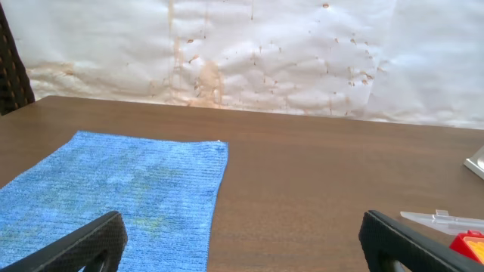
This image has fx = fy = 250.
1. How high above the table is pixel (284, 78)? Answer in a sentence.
Measured up from the table, pixel (284, 78) is at 88 mm.
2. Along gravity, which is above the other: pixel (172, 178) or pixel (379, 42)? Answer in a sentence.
The one that's higher is pixel (379, 42).
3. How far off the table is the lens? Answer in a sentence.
The lens's height over the table is 252 mm.
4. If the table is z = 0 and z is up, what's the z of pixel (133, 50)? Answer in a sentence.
Pixel (133, 50) is 128 mm above the table.
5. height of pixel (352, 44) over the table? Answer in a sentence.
Relative to the table, the height of pixel (352, 44) is 176 mm.
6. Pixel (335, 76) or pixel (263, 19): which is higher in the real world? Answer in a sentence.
Of pixel (335, 76) and pixel (263, 19), pixel (263, 19) is higher.
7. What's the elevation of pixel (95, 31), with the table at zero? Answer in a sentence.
Measured up from the table, pixel (95, 31) is at 164 mm.
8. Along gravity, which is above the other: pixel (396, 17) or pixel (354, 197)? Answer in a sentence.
Of pixel (396, 17) and pixel (354, 197), pixel (396, 17) is higher.
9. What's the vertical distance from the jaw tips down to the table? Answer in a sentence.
The tool tip's height over the table is 173 mm.
